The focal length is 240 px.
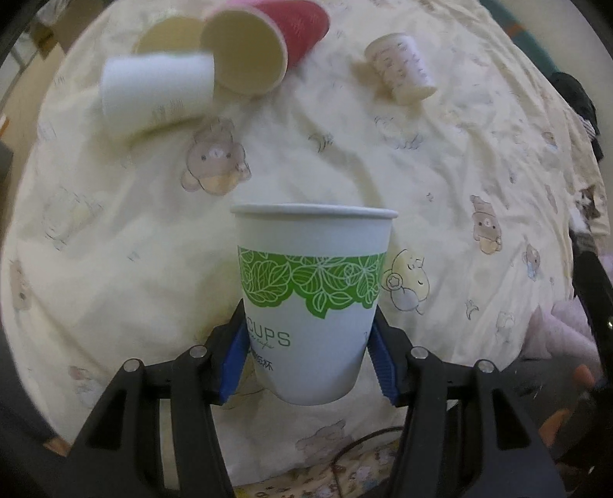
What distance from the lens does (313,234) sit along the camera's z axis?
0.071m

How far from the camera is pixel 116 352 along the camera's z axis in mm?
94

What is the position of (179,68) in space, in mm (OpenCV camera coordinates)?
(-84, -119, 107)

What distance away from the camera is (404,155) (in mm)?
207

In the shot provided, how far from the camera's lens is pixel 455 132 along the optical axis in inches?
9.28

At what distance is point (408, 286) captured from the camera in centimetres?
16.7

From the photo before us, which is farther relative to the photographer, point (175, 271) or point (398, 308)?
point (398, 308)

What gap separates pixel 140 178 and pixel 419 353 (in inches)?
7.86

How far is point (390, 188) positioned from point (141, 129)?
0.206 metres

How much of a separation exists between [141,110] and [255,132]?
9.3 cm

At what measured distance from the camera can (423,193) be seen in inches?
8.02

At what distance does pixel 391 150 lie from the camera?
0.672 ft

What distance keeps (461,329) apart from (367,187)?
0.164 meters

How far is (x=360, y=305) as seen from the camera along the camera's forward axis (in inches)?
3.27

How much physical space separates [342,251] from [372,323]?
0.150 feet

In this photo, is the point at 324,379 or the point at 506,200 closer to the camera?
the point at 324,379

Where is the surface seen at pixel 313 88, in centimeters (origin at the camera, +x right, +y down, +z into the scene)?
(0.6, -14.9, 18.7)

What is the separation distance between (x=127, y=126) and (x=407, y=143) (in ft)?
0.807

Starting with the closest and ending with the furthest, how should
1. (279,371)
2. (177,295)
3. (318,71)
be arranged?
(279,371), (177,295), (318,71)

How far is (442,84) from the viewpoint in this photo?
0.240 m

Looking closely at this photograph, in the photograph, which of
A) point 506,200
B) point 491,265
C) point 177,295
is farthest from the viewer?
point 506,200

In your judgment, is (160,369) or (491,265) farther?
(491,265)

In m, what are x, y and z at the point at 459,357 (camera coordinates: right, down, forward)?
(0.149, 0.107, 0.181)
